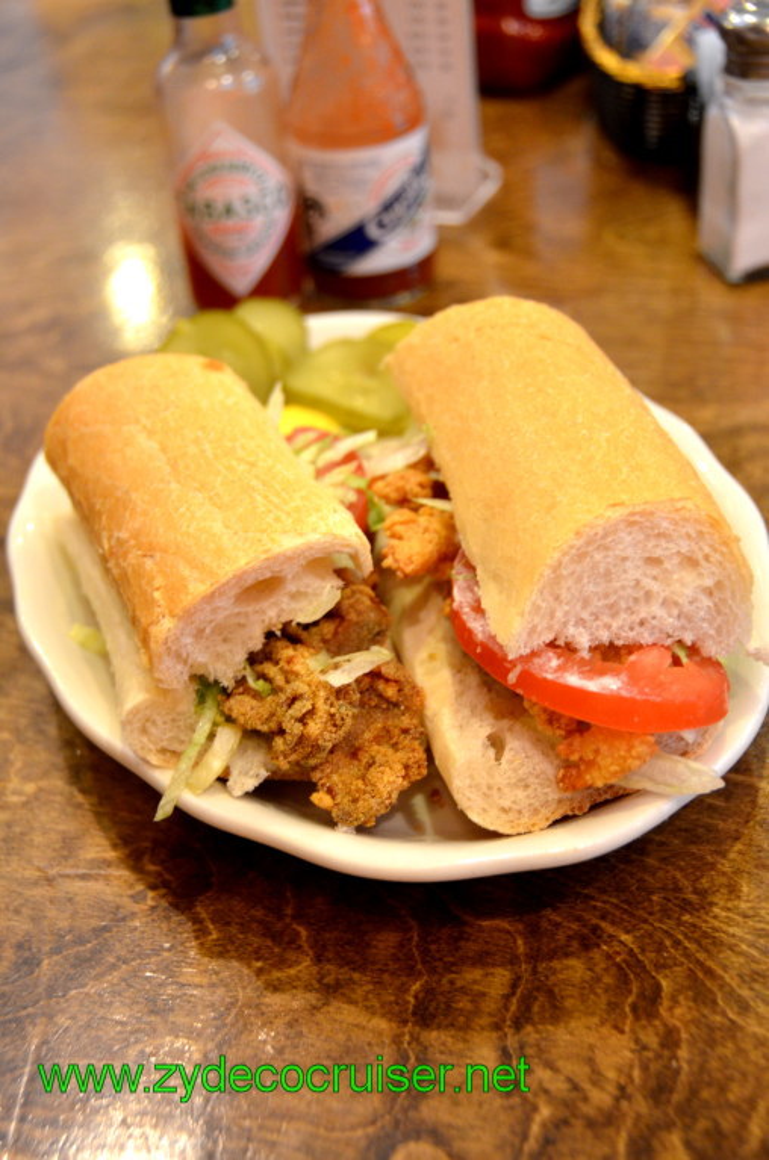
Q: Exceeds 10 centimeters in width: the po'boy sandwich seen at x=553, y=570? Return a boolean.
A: false
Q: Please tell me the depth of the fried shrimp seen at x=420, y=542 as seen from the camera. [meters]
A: Estimated at 0.444 meters.
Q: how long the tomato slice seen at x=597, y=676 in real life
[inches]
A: I make the tomato slice seen at x=597, y=676 about 2.6 inches.
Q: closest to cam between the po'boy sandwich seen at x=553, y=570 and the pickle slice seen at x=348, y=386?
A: The po'boy sandwich is in front.
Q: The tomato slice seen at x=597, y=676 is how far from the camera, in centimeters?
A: Close to 39.3 centimeters.
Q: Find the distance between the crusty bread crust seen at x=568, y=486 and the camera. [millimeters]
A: It's about 401 millimeters away.
